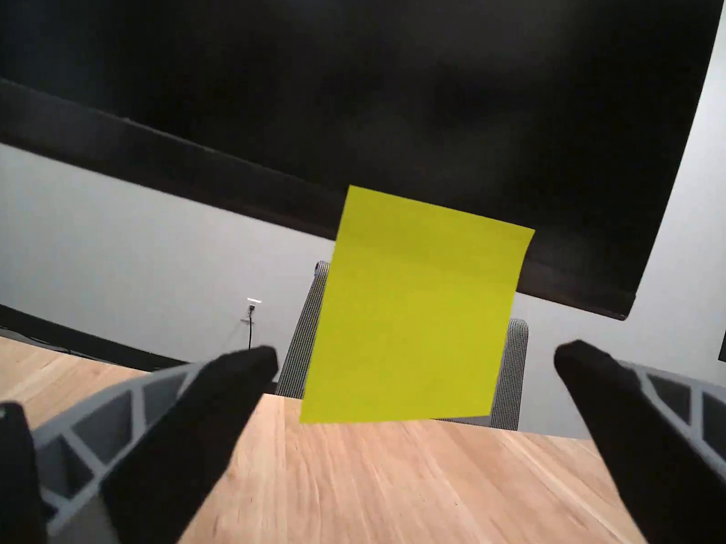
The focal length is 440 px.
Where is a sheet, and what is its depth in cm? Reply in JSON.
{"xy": [416, 310], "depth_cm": 14.9}
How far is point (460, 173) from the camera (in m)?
0.147
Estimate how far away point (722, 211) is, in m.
1.535
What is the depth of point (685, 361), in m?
1.507
